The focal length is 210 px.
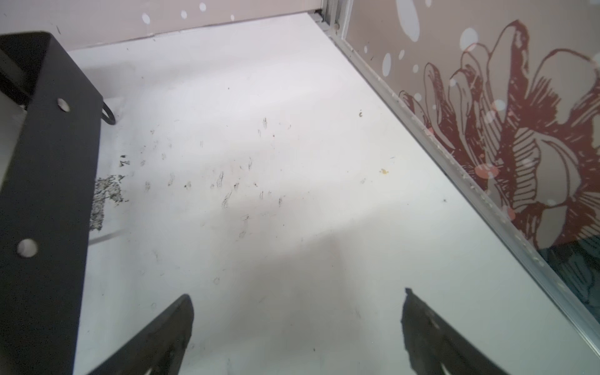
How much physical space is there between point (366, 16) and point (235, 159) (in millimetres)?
309

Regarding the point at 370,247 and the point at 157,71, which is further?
the point at 157,71

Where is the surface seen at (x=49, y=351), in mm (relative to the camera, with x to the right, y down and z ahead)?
(-124, 78, 105)

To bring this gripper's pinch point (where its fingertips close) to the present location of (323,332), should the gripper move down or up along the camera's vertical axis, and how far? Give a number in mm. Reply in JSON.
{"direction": "down", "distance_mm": 38}

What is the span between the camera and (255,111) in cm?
22.4

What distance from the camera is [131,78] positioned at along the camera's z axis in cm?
23.9

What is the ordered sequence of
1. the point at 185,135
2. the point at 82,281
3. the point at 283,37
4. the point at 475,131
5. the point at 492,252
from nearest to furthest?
the point at 82,281
the point at 492,252
the point at 185,135
the point at 475,131
the point at 283,37

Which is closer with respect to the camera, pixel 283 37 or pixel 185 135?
pixel 185 135

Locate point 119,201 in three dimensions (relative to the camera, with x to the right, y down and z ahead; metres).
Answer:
(-0.142, 0.013, 0.167)

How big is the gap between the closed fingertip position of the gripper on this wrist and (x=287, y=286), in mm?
54

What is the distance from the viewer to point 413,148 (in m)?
0.212

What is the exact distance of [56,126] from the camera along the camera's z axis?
0.437ft

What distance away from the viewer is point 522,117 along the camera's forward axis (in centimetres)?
19.3

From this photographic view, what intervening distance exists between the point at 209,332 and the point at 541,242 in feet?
1.014

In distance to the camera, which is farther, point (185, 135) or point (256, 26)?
point (256, 26)

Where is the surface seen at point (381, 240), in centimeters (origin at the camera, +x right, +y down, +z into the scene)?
(6.5, 4.1, 16.5)

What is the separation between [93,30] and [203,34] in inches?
5.62

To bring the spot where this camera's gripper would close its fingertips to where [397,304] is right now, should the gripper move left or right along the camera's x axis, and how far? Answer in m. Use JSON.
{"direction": "right", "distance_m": 0.068}

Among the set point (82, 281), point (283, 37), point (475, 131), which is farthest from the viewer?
point (283, 37)

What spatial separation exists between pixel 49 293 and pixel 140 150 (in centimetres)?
11.7

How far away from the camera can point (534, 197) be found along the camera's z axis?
0.668 ft

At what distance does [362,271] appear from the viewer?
0.153 metres

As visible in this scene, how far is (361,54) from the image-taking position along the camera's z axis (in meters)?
0.363

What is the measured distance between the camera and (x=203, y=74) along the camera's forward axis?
250 millimetres

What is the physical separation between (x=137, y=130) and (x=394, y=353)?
27.1 centimetres

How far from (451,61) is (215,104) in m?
0.264

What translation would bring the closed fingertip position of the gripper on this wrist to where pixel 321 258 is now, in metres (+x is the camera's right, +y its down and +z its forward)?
(0.018, 0.001, 0.061)
